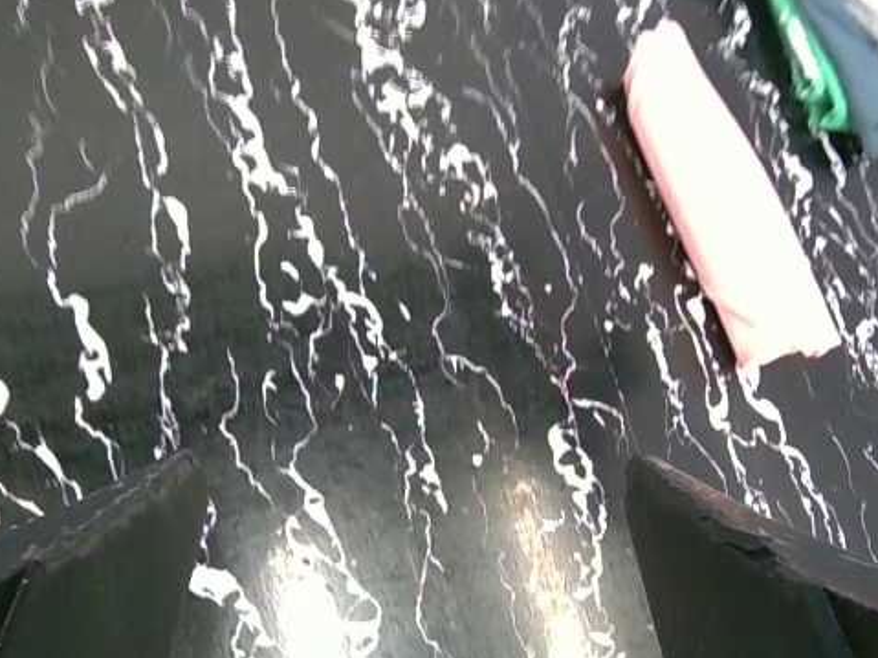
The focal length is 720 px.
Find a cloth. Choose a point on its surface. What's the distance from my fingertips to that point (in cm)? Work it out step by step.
Where the fingertips would meet: pixel (420, 471), depth ~ 14.9 cm
Cloth: pixel (750, 263), depth ~ 48.1 cm
Forward = object depth - fingertip depth = 48.1 - 14.9 = 33.2 cm
Right of the fingertips ~ 21.9 cm
Down from the fingertips ~ -9.8 cm
Distance = sqrt(forward**2 + right**2 + down**2) = sqrt(33.2**2 + 21.9**2 + (-9.8)**2) = 41.0 cm
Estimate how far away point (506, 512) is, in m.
0.409
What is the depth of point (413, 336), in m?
0.415
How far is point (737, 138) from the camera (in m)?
0.502
